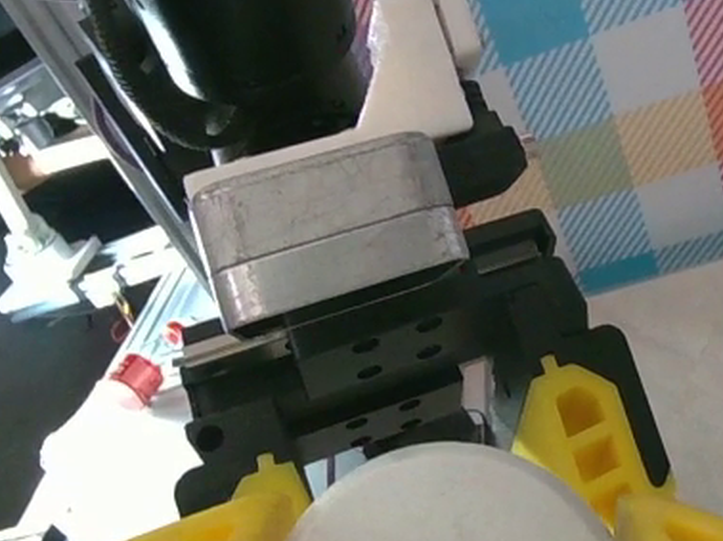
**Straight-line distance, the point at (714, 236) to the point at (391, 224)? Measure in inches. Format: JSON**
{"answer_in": 30.4}

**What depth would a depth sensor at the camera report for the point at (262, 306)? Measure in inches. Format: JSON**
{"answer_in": 5.1}

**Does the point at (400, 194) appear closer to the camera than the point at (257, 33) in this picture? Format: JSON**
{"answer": true}

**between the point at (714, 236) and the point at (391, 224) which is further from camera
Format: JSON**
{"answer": "point at (714, 236)"}

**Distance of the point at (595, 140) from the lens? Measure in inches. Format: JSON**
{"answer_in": 29.3}

